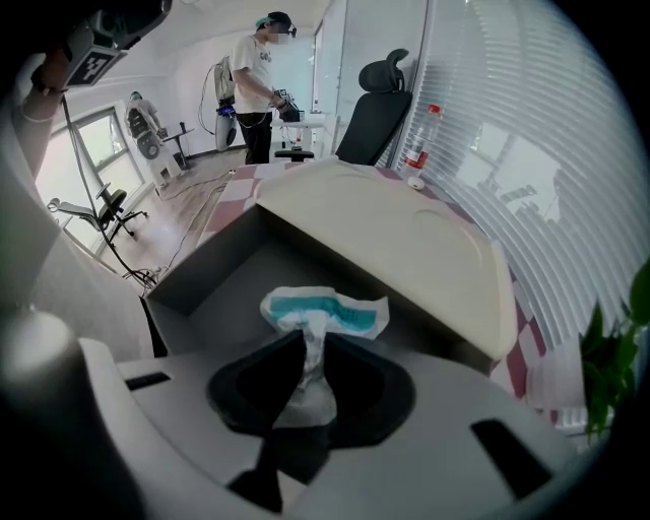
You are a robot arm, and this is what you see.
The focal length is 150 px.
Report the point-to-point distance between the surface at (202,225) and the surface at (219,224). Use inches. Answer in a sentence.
It's about 61.4 inches.
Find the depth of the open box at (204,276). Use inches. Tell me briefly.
Looks like 5.0 inches.
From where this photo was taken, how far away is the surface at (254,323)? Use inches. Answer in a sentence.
It's 5.0 inches away.
